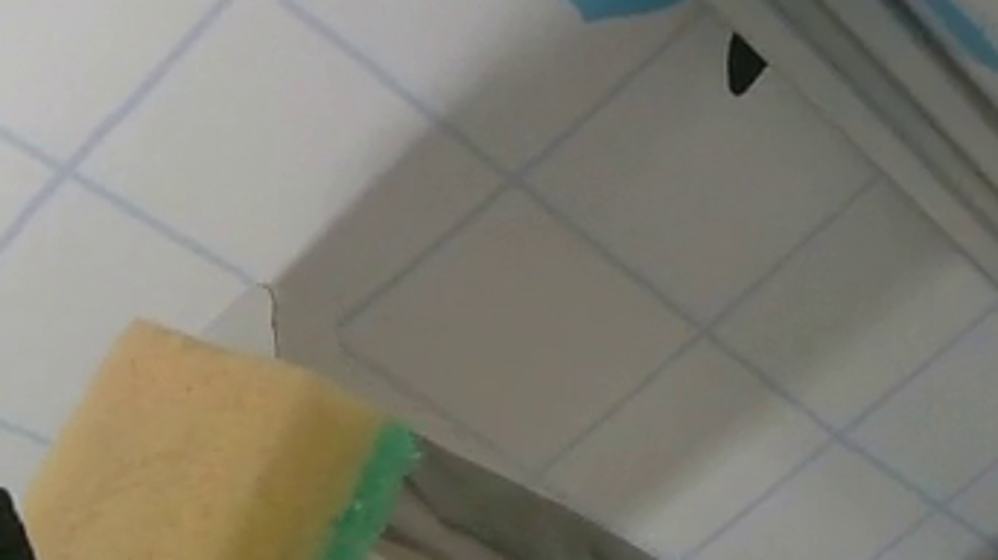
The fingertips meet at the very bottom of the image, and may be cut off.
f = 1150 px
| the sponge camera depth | 14.2 cm. |
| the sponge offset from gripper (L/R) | Left 4.2 cm. |
